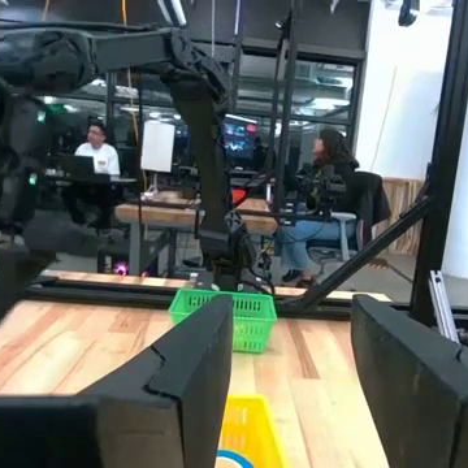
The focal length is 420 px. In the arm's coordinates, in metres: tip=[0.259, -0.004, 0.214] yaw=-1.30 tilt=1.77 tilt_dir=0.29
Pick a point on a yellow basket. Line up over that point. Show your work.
Yellow basket: pixel (248, 440)
Where the gripper would land: below the picture
Offset right in the picture: about 0.000 m
Offset up in the picture: about 0.249 m
Picture right, in the arm's axes = (cos(yaw), sin(yaw)) = (cos(-1.30), sin(-1.30)) = (0.267, -0.964)
Picture up, in the arm's axes = (-sin(yaw), cos(yaw)) = (0.964, 0.267)
Move = offset right * picture right + offset up * picture up = 0.000 * (0.267, -0.964) + 0.249 * (0.964, 0.267) = (0.240, 0.066) m
Target = tip + move = (0.259, -0.004) + (0.240, 0.066) = (0.499, 0.062) m
Distance to move = sqrt(0.240^2 + 0.066^2) = 0.249 m
Already lined up (within 0.02 m)? 0.249 >= 0.02, so no
